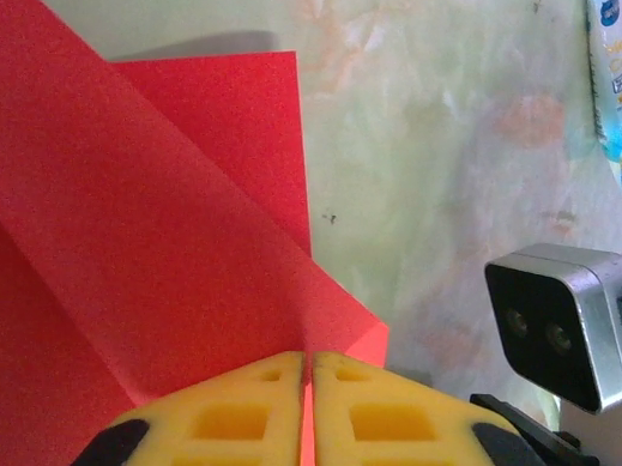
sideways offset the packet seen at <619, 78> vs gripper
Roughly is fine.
Roughly 20 centimeters to the right for the packet seen at <619, 78>.
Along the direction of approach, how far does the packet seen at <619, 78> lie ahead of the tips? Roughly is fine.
Roughly 24 centimeters ahead of the tips.
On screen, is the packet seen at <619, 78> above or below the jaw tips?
In the picture, the packet seen at <619, 78> is above the jaw tips.
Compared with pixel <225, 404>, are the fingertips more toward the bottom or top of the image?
The fingertips are nearer the top of the image than pixel <225, 404>.
